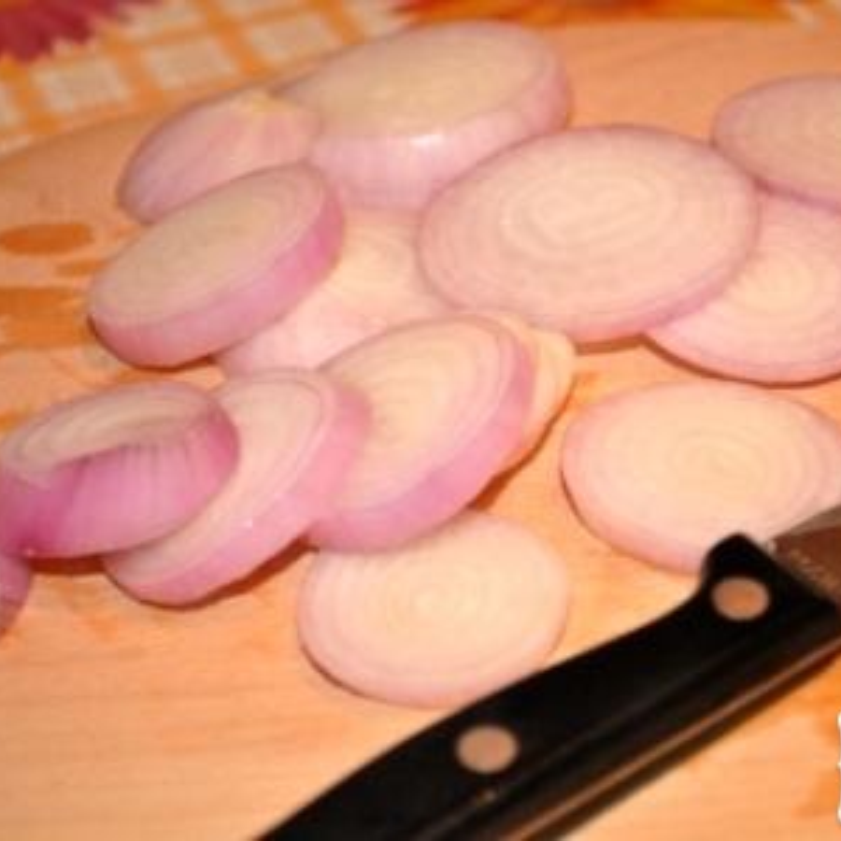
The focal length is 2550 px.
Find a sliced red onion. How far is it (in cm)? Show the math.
Location: (592, 231)
Edge pixels: (419, 248), (758, 214)
Size in the image = √((758 − 419)² + (248 − 214)²) = 341 px
Real size ≈ 5.7 cm
Distance = focal length × real size / size in the image = 2550 × 5.7 / 341 = 42.6 cm
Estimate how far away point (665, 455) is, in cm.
39.8
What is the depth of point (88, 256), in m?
0.445
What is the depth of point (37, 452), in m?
0.385
